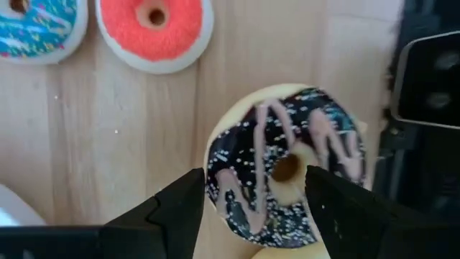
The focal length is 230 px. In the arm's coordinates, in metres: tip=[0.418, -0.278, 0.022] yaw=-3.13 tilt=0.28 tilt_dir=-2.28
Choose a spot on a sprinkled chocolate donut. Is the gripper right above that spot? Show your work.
Sprinkled chocolate donut: pixel (288, 169)
Where the gripper would land: (253, 172)
Error right in the image ~ 0.011 m
Error up in the image ~ 0.005 m
Image right, in the arm's axes = (cos(yaw), sin(yaw)) = (cos(-3.13), sin(-3.13)) = (-1.000, -0.012)
Image up, in the arm's axes = (-sin(yaw), cos(yaw)) = (0.012, -1.000)
Move = error right * image right + error up * image up = 0.011 * (-1.000, -0.012) + 0.005 * (0.012, -1.000) = (-0.011, -0.005) m
New position = tip + move = (0.418, -0.278) + (-0.011, -0.005) = (0.407, -0.283) m
Distance to move = sqrt((-0.011)**2 + (-0.005)**2) = 0.012 m
Lined up (within 0.02 m)? 0.012 < 0.02, so yes
